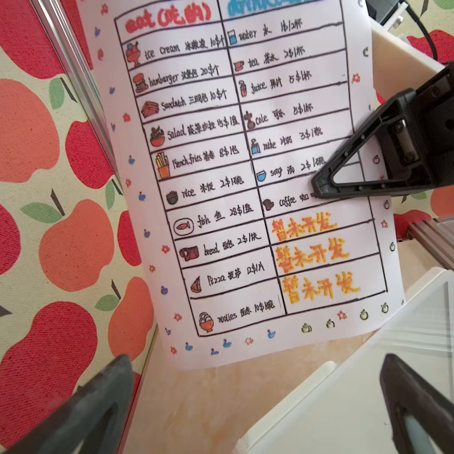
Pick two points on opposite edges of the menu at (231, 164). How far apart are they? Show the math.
Physical size ≈ 15.9 cm
Edge pixels: (125, 188), (345, 139)
Apparent size = √((345 - 125)² + (188 - 139)²) = 225 px
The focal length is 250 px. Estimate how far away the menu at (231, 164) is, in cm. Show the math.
Distance = focal length × physical size / apparent size = 250 × 15.9 / 225 = 17.7 cm
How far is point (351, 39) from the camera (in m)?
0.171
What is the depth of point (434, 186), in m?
0.170
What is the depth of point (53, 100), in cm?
47.2
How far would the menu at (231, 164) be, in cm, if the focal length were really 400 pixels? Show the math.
Distance = focal length × physical size / apparent size = 400 × 15.9 / 225 = 28.3 cm
